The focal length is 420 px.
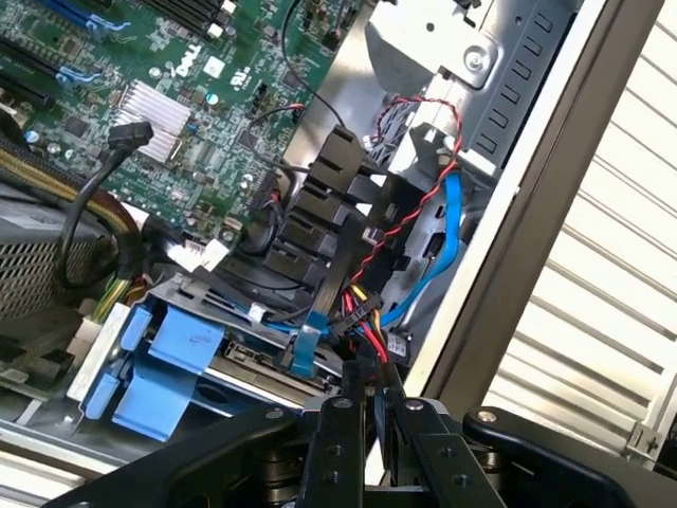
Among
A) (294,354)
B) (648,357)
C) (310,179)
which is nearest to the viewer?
(294,354)

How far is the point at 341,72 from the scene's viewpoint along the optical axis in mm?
345

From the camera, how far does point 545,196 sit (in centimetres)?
20.8

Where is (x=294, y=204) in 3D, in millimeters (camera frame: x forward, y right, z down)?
(259, -27, -33)

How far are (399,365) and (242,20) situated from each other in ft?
0.917

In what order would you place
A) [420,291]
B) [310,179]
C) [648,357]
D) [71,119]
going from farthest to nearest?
1. [648,357]
2. [71,119]
3. [310,179]
4. [420,291]

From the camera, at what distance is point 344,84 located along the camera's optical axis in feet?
1.136

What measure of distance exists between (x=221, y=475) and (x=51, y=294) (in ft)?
0.720

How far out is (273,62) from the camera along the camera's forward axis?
324mm

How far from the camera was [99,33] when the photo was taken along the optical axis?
0.961ft

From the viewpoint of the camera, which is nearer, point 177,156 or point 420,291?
point 420,291

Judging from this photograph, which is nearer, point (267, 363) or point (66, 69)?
point (267, 363)

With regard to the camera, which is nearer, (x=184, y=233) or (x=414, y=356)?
(x=414, y=356)

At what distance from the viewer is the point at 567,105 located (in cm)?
21.0

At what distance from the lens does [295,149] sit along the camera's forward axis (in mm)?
341

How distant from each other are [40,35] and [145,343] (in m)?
0.246

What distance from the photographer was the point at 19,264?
0.628 ft

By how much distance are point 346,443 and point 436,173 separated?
19.6 cm

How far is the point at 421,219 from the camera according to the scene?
0.268 metres

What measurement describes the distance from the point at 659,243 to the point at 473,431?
1.501 ft

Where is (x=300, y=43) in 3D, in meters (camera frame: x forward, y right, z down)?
(0.328, -0.030, -0.170)

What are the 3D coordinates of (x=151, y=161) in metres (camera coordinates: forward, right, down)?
(0.307, -0.138, -0.072)

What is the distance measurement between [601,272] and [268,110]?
1.204 ft
